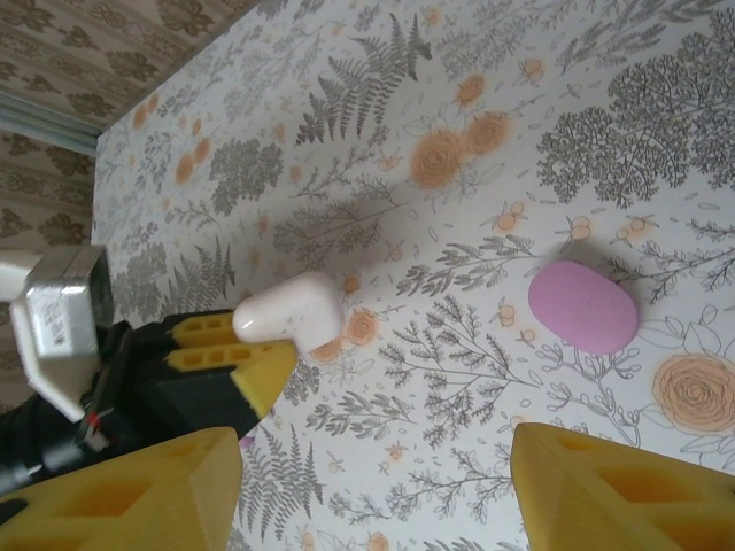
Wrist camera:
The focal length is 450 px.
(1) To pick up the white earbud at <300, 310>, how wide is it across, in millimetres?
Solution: I'd estimate 55 mm.
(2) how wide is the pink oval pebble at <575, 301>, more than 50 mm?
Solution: No
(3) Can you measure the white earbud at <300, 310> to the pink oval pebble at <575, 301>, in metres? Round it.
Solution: 0.15 m or so.
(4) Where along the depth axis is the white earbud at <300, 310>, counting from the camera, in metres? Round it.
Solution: The camera is 0.24 m from the white earbud at <300, 310>.
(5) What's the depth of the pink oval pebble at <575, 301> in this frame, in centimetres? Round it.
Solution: Depth: 24 cm.
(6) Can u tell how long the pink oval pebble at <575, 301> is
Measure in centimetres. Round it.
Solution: I'd say 6 cm.
